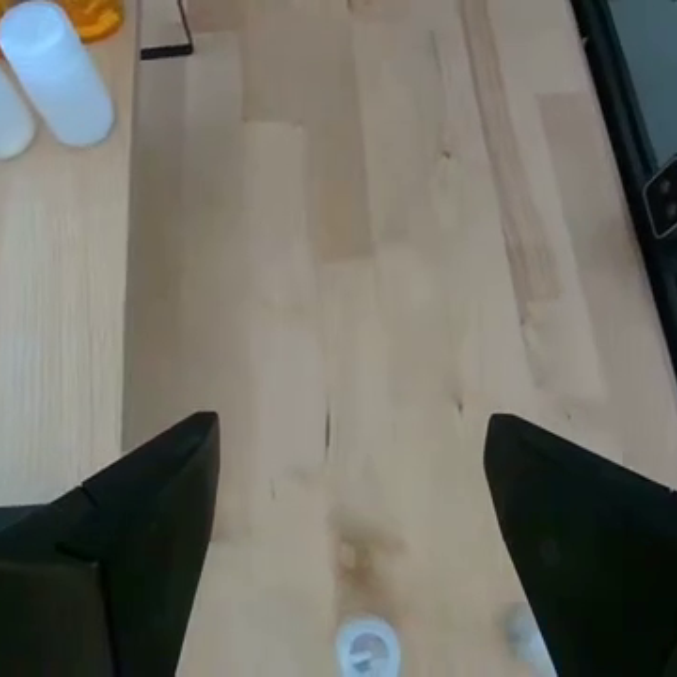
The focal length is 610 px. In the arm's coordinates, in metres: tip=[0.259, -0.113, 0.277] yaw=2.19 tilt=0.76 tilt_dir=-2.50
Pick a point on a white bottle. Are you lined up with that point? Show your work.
White bottle: pixel (47, 55)
Where the gripper would land if lowered vertically: (327, 563)
Offset right in the picture ≈ -0.121 m
Offset up in the picture ≈ 0.194 m
Picture right, in the arm's axes = (cos(yaw), sin(yaw)) = (cos(2.19), sin(2.19)) = (-0.580, 0.814)
Picture up, in the arm's axes = (-sin(yaw), cos(yaw)) = (-0.814, -0.580)
Move = offset right * picture right + offset up * picture up = -0.121 * (-0.580, 0.814) + 0.194 * (-0.814, -0.580) = (-0.088, -0.211) m
Goal = tip + move = (0.259, -0.113) + (-0.088, -0.211) = (0.171, -0.324) m
Distance to move = sqrt((-0.088)^2 + (-0.211)^2) = 0.229 m
Lined up (within 0.02 m)? 0.229 >= 0.02, so no
